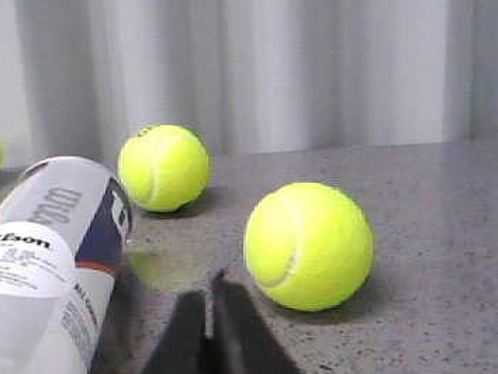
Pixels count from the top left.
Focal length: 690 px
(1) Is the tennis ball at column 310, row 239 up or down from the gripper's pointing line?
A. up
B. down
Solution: B.
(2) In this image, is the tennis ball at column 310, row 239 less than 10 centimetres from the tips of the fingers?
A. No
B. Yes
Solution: A.
